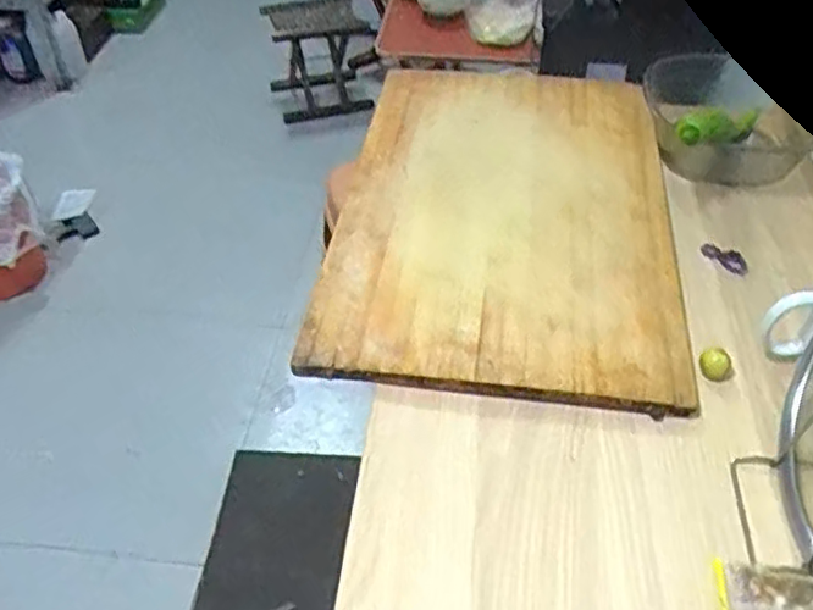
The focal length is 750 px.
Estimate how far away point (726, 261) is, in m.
0.807
